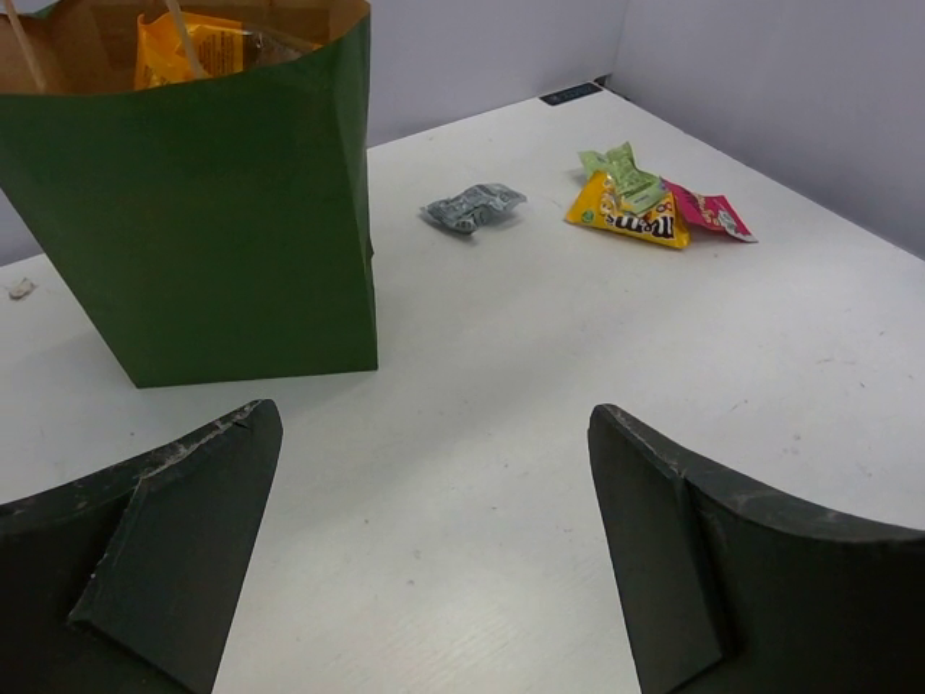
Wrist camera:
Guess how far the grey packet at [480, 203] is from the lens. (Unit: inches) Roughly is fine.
It's roughly 25in from the lens.

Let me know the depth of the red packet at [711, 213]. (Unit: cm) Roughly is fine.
I'd say 65cm.

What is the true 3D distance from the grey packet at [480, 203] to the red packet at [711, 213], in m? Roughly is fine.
Roughly 0.27m in a straight line.

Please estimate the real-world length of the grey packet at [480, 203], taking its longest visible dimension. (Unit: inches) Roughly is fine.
Maybe 4in.

